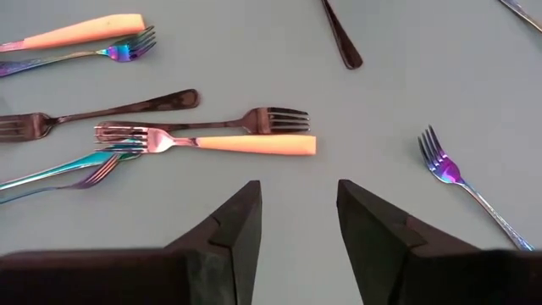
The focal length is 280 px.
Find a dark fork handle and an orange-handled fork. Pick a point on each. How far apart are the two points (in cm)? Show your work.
Dark fork handle: at (352, 59), depth: about 29.5 cm
Orange-handled fork: at (153, 140), depth: about 26.2 cm
Difference across the image: about 21.8 cm
Depth difference = 29.5 - 26.2 = 3.3 cm
Distance = sqrt(difference across the image^2 + depth difference^2) = sqrt(21.8^2 + 3.3^2) = 22.0 cm
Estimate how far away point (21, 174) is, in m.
0.255
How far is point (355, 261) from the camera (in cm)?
8.7
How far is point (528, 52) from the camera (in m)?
0.314
